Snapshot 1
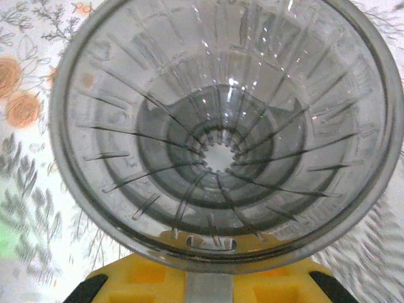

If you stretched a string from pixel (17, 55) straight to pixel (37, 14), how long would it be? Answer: About 0.044 meters apart.
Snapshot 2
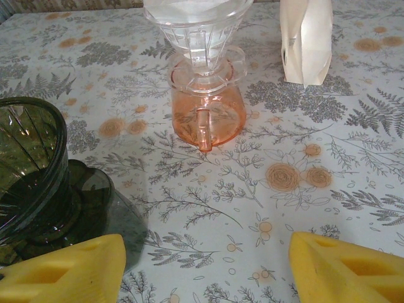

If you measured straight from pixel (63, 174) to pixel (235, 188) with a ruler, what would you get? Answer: 0.196 meters or so.
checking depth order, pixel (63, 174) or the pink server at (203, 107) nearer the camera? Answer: Closer: pixel (63, 174)
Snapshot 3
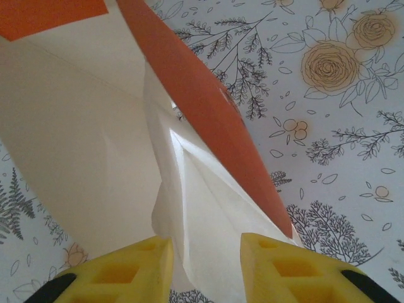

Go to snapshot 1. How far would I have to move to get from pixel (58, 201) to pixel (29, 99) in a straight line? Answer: approx 0.087 meters
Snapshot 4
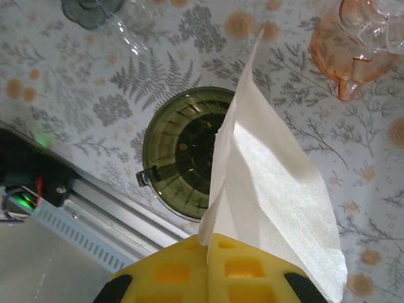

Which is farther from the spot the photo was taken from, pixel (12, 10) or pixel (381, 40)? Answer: Pixel (12, 10), it's more distant.
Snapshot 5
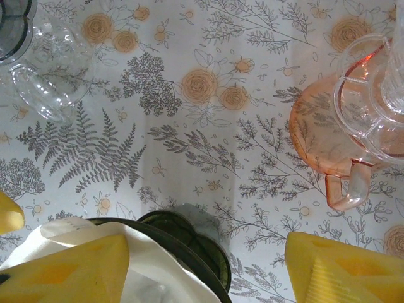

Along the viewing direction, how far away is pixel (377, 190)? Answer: Looks like 0.244 meters.
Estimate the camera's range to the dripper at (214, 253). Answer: It's roughly 0.162 meters from the lens.
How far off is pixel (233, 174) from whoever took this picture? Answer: It's about 0.260 meters away.
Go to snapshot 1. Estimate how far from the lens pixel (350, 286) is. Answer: 0.136 meters or so.
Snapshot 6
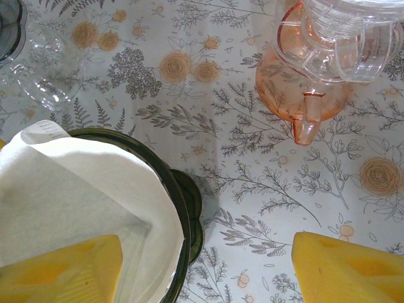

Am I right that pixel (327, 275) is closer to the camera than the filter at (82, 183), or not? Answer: yes
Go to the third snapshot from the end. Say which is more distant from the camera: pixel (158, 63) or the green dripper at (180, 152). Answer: Probably pixel (158, 63).
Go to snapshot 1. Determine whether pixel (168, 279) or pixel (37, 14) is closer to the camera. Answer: Pretty sure it's pixel (168, 279).
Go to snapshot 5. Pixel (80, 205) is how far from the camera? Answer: 0.272 meters or so.
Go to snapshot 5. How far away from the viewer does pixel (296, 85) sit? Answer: Roughly 0.264 meters.
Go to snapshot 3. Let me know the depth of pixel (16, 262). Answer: Maybe 0.195 meters.
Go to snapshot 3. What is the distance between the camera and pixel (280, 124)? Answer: About 0.177 meters.
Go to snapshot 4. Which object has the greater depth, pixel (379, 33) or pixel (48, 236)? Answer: That would be pixel (48, 236).
